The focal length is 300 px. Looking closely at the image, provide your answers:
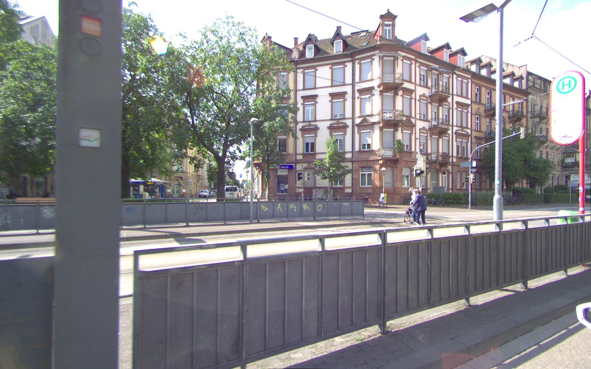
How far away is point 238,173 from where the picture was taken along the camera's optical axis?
1480 inches

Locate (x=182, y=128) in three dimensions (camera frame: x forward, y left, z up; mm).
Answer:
(16871, 6417, 3123)

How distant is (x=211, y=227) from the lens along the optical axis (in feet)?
33.5

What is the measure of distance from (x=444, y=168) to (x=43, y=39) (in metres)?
39.7

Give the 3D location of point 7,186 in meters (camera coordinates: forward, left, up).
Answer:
(27.16, 26.02, 0.05)

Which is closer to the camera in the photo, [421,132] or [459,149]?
[421,132]

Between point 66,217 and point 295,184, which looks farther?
point 295,184

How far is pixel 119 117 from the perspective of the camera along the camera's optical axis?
1.79 meters

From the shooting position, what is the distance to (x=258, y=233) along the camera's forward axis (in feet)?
32.6

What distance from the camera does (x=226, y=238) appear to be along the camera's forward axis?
8.97m

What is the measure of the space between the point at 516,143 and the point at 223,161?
33.1m

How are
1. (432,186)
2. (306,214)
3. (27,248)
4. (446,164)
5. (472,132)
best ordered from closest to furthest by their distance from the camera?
(27,248), (306,214), (432,186), (446,164), (472,132)

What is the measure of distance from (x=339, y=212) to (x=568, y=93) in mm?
9987

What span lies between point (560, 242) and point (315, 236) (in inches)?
229

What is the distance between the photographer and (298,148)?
116 feet

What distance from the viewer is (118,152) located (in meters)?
1.77

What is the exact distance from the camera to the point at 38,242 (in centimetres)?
763

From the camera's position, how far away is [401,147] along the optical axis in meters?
30.7

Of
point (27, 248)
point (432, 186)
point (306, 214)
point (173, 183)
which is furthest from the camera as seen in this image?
point (173, 183)

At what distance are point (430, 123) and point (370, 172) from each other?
32.3 ft

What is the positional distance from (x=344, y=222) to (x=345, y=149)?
70.7 feet

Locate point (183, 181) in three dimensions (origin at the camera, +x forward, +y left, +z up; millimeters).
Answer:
(66283, 24900, 1008)

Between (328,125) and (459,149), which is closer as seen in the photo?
(328,125)
